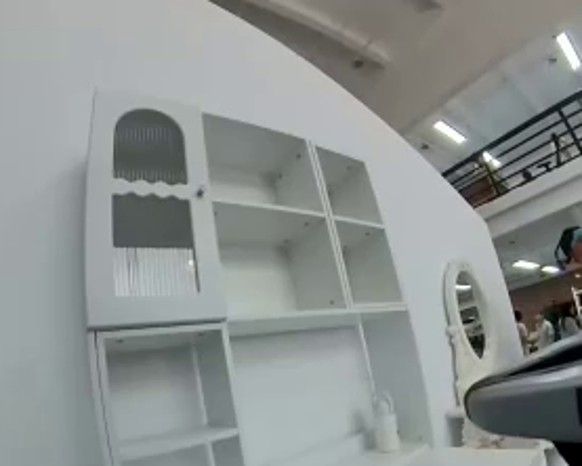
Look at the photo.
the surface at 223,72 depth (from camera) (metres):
1.51
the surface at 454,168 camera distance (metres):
4.97
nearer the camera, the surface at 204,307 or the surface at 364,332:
surface at 204,307
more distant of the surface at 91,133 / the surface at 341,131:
surface at 341,131
